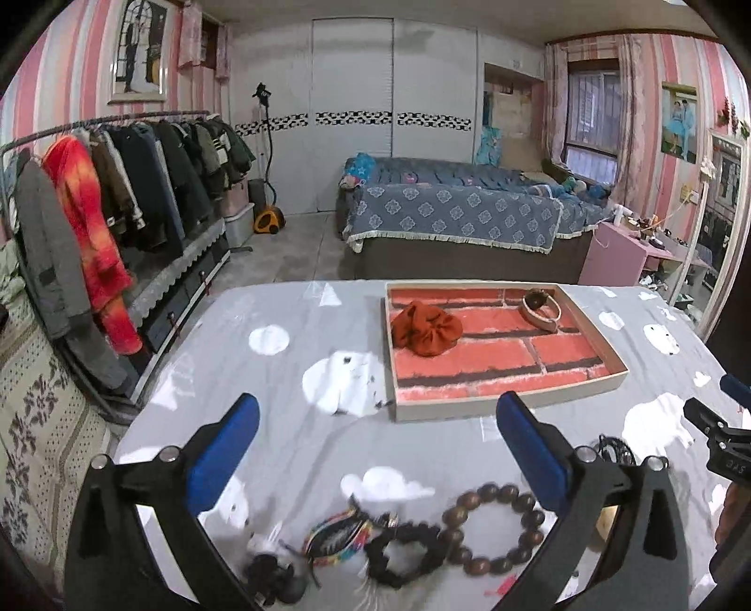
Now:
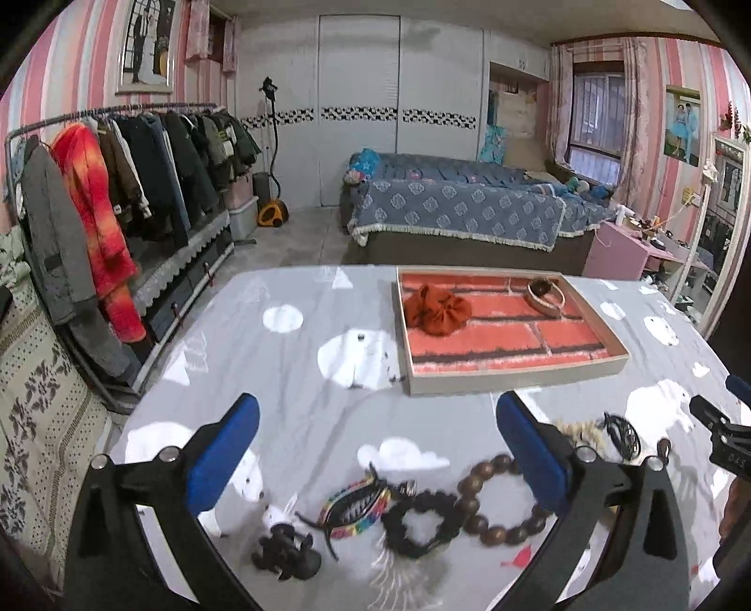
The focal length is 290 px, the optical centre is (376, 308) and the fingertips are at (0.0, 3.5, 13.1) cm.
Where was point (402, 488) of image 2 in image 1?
[384, 520]
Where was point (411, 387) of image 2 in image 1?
[397, 414]
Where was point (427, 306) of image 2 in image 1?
[415, 326]
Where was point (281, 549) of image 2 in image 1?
[267, 572]
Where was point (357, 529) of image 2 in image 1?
[339, 559]
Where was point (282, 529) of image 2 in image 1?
[266, 558]
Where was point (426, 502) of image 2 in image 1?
[408, 533]
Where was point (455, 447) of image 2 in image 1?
[441, 476]
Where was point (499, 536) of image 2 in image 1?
[483, 567]
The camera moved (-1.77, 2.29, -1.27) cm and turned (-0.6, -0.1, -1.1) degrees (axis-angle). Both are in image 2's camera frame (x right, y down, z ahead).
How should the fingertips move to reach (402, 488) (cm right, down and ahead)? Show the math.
Match in image 1: (384, 520)
Lens distortion: too large to triangulate
Depth by eye ≈ 20.9 cm
Right of the camera ≈ 2.2 cm
Down from the camera ≈ 15.1 cm
From the fingertips = (right, down, depth) - fingertips = (2.2, 15.1, 20.9) - (0.0, 3.5, 13.1) = (2.2, 11.6, 7.8) cm
Between the fingers? no
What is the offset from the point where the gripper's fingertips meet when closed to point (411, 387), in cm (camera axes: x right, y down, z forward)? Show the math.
Match in image 1: (397, 414)
Lens distortion: too large to triangulate
Depth by eye ≈ 29.9 cm
Right of the camera ≈ 3.7 cm
Down from the camera ≈ 8.4 cm
From the fingertips = (right, down, depth) - fingertips = (3.7, 8.4, 29.9) - (0.0, 3.5, 13.1) = (3.7, 4.9, 16.8) cm
Between the fingers? no
